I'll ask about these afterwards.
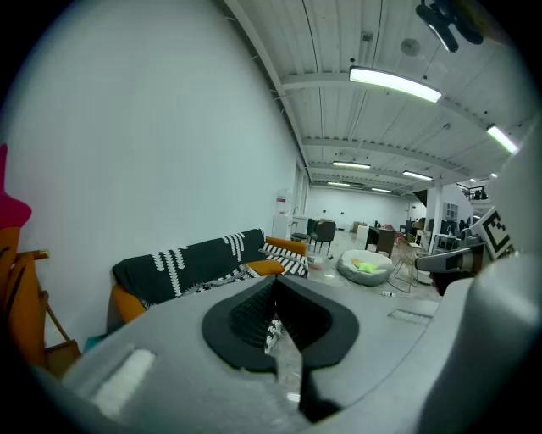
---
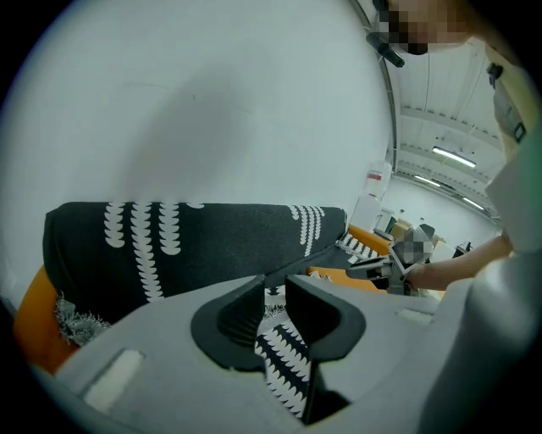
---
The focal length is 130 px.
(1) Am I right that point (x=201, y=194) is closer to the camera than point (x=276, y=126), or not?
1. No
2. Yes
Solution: 2
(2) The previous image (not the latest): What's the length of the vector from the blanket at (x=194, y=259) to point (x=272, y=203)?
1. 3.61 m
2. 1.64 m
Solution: 2
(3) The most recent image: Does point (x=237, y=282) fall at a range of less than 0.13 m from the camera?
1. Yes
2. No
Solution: 1
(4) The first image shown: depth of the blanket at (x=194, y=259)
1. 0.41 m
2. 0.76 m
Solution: 2
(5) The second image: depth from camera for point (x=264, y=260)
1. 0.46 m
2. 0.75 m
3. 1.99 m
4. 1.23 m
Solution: 1
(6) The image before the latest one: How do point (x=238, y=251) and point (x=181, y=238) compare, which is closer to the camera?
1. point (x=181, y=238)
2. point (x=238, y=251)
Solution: 1
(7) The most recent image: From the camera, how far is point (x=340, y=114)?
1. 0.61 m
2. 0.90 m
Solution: 1
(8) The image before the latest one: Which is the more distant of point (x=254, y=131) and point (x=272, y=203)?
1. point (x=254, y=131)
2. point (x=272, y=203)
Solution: 2
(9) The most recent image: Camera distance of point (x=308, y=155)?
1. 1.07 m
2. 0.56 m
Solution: 2
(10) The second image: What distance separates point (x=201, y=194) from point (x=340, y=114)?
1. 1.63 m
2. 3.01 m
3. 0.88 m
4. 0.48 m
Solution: 3
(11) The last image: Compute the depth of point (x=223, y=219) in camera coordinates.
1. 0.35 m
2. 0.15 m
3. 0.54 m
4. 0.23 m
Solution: 1
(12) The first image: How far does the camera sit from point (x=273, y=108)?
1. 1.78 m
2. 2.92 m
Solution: 1
